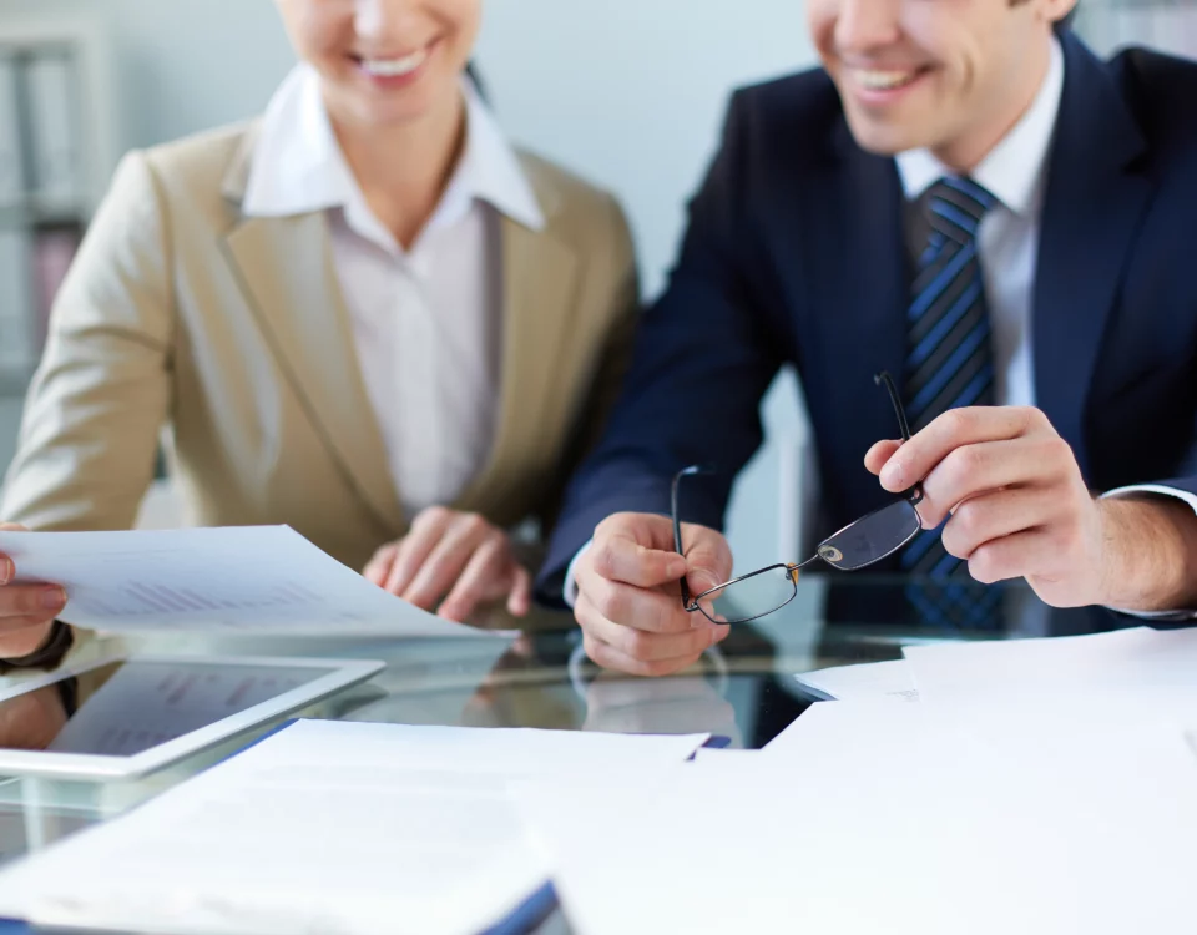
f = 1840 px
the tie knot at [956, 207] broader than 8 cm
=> no
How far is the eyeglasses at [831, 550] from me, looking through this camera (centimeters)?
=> approximately 85.2 cm
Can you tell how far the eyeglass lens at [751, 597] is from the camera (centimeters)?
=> approximately 106.8 cm
